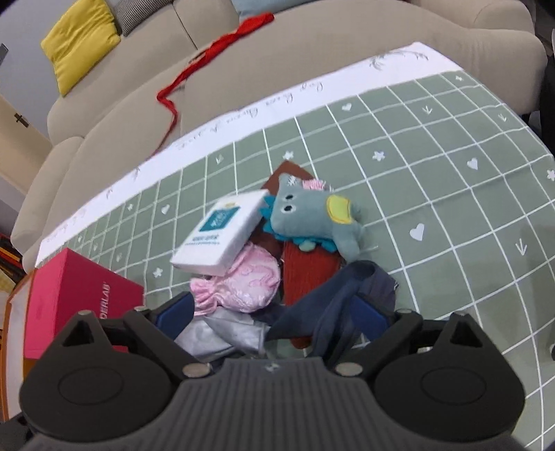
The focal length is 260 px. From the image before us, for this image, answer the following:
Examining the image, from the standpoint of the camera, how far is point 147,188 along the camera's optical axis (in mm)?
407

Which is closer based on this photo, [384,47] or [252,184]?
[252,184]

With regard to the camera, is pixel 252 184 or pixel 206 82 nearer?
pixel 252 184

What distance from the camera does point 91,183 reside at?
582mm

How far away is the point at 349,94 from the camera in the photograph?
1.046 ft

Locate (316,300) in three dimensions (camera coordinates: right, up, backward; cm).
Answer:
(3.2, -5.0, -18.8)

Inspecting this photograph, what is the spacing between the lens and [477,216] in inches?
7.12

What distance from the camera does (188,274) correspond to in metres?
0.279

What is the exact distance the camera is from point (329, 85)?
34.6 cm

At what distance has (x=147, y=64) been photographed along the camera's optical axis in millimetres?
836

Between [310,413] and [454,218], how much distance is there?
0.718 feet

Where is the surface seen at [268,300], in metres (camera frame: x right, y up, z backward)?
(-0.004, -0.052, -0.197)

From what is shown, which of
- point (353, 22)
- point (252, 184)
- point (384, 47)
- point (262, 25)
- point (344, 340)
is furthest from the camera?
point (262, 25)

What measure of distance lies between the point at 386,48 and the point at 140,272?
560 millimetres

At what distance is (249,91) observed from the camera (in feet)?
1.433

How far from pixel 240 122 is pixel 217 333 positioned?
32.0 cm

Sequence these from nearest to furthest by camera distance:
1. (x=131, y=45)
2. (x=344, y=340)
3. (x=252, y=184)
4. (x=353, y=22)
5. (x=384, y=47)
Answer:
(x=344, y=340) < (x=252, y=184) < (x=384, y=47) < (x=353, y=22) < (x=131, y=45)

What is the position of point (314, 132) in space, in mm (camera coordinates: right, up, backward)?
(52, 127, -307)

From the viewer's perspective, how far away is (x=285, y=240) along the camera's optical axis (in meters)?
0.212

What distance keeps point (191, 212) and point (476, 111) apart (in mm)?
396

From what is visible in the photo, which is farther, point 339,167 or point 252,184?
point 252,184

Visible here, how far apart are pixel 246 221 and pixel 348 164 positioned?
0.127 m

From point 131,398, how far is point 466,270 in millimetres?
227
